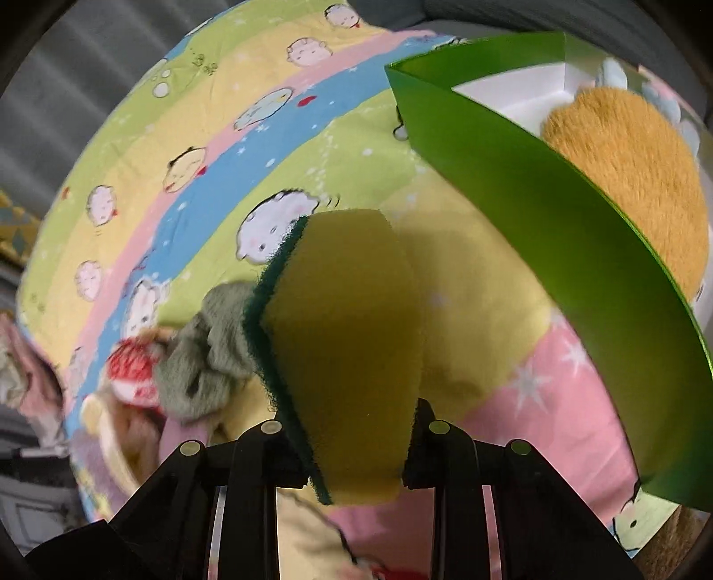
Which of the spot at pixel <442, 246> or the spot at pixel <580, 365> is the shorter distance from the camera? spot at pixel <580, 365>
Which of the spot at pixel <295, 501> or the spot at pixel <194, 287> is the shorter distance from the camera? spot at pixel <295, 501>
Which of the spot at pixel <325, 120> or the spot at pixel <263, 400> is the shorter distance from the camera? spot at pixel <263, 400>
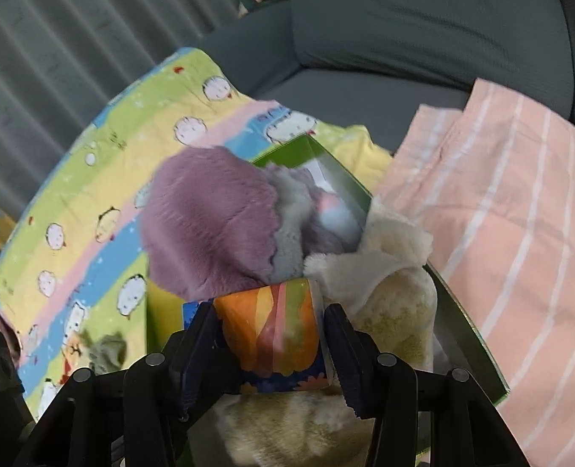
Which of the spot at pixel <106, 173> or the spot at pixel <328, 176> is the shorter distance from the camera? spot at pixel <328, 176>
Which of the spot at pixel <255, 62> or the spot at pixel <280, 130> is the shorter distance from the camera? spot at pixel <280, 130>
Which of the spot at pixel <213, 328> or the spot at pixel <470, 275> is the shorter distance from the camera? spot at pixel <213, 328>
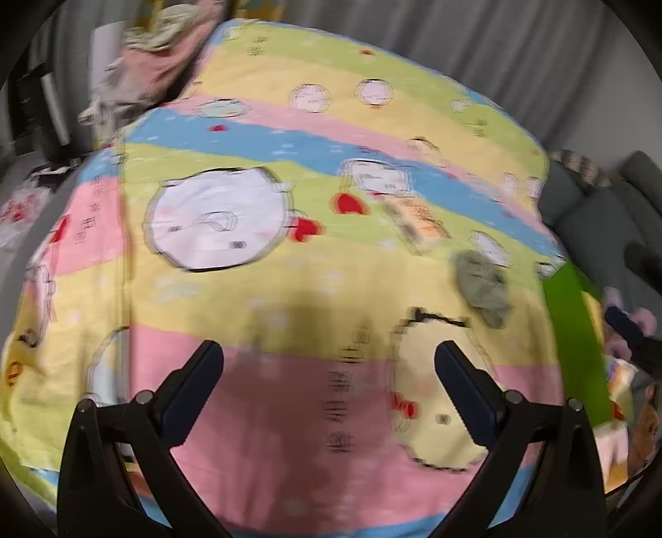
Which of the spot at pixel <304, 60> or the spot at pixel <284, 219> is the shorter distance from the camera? spot at pixel <284, 219>
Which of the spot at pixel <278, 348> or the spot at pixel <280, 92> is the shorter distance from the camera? spot at pixel <278, 348>
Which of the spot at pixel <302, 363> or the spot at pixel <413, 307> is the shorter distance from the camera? spot at pixel <302, 363>
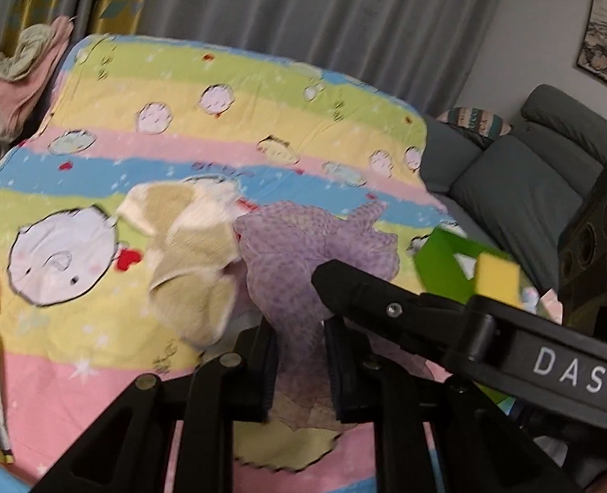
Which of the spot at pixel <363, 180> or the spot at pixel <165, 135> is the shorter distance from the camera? spot at pixel <165, 135>
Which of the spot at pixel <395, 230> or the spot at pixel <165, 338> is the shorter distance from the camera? spot at pixel <165, 338>
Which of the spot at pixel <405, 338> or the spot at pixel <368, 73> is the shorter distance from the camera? spot at pixel <405, 338>
